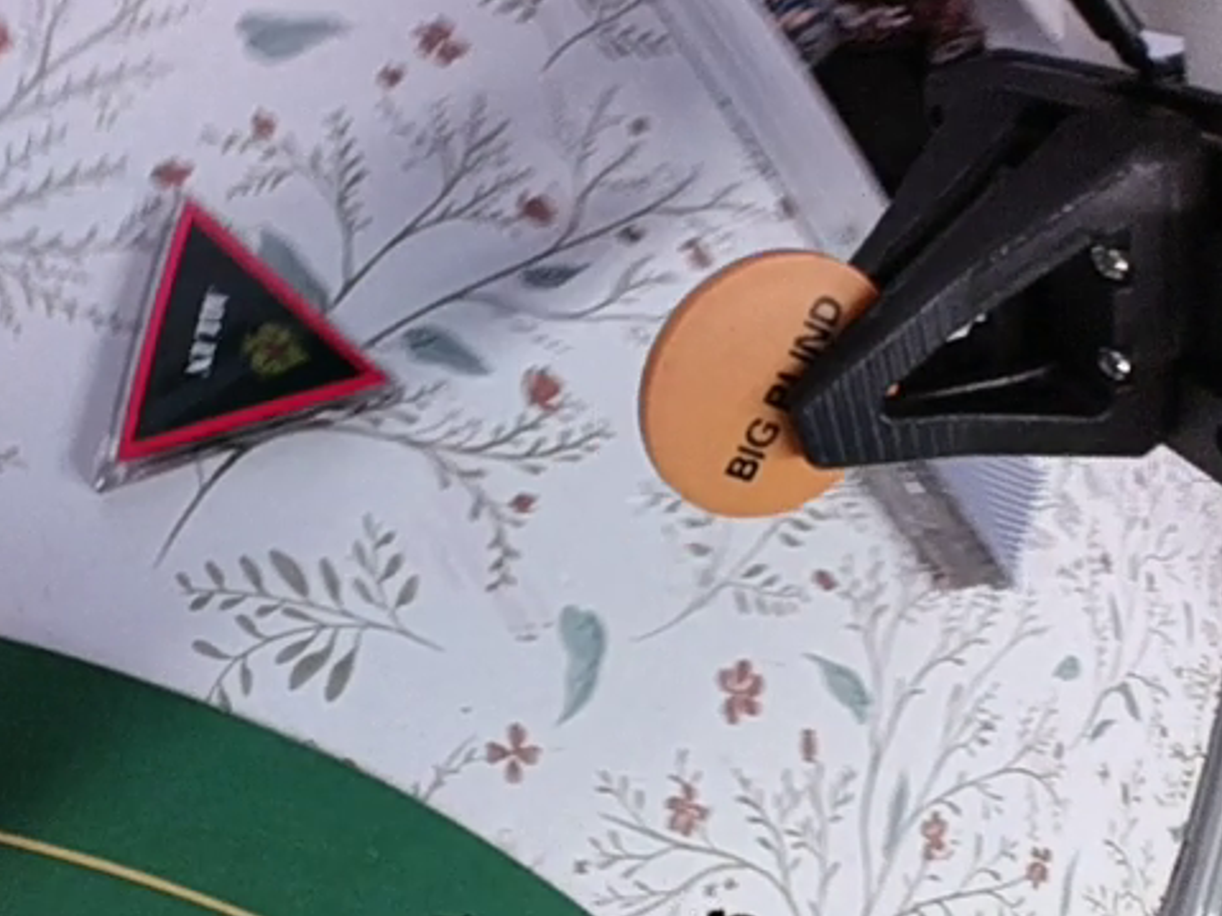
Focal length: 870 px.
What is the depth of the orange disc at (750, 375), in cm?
14.2
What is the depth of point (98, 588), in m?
0.148
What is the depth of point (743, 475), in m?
0.143
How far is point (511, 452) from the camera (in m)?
0.204
